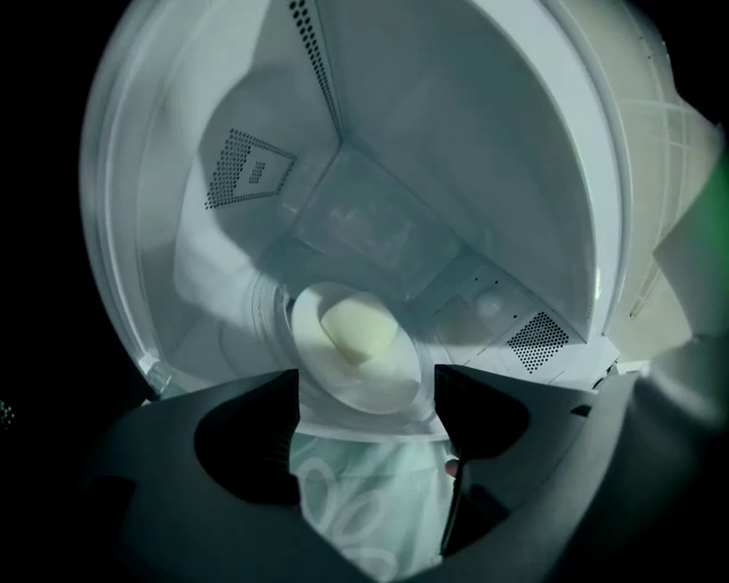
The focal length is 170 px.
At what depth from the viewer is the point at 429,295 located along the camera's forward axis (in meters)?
0.328

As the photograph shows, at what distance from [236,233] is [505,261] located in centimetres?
32.5

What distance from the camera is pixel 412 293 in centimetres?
35.9

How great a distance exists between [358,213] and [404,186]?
0.292ft

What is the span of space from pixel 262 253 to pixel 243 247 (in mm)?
35

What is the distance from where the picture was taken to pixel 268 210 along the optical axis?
18.5 cm

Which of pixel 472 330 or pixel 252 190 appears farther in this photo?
pixel 472 330

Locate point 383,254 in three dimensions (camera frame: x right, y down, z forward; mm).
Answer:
(32, -63, 318)

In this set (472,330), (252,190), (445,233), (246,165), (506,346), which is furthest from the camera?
(445,233)

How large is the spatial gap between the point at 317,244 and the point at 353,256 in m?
0.069

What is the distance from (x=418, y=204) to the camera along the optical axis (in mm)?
271

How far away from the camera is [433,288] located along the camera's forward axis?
1.078 feet

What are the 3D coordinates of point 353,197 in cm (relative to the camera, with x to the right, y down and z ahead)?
(-2.0, -15.0, 26.5)

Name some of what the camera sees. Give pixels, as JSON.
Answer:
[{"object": "white plate", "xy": [395, 386]}]

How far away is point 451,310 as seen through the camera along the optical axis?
270 mm

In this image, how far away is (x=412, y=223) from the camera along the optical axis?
0.953 feet

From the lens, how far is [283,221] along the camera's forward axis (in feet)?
0.765
